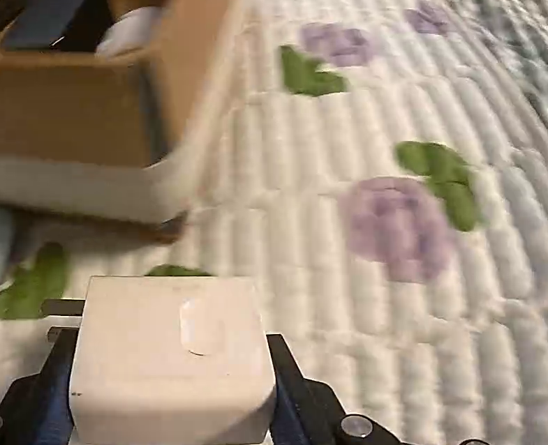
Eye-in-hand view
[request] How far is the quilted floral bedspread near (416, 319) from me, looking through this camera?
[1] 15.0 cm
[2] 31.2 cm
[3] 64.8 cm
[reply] [1]
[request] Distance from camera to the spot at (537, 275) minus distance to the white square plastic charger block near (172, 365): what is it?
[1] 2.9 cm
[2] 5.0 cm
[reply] [2]
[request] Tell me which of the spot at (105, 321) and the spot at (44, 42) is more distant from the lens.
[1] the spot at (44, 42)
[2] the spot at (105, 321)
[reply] [1]
